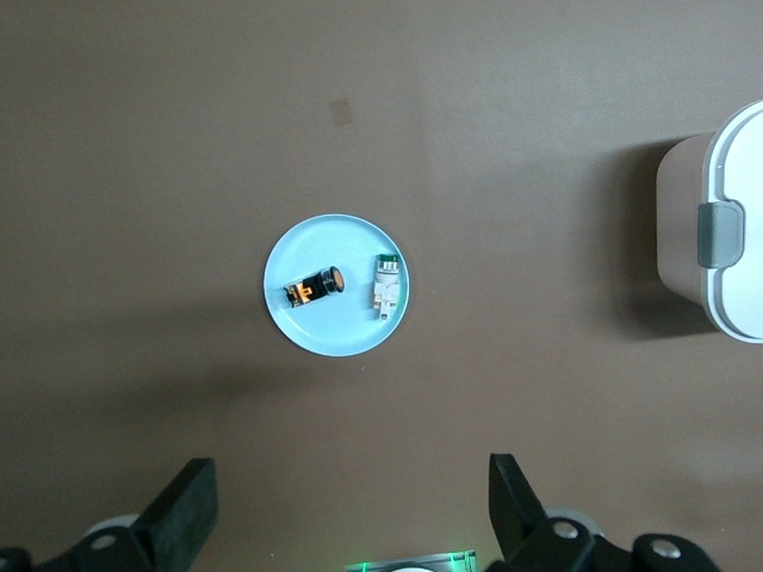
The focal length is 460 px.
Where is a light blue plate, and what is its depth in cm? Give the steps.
Location: (340, 324)
Edges: (264, 285), (408, 285)
Apparent size = 408 - 264 = 144 px
Real size ≈ 18.6 cm
Distance from the camera = focal length · real size / apparent size = 460 · 18.6 / 144 = 59.4 cm
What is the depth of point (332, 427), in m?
0.65
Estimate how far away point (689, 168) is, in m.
0.48
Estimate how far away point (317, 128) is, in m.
0.56
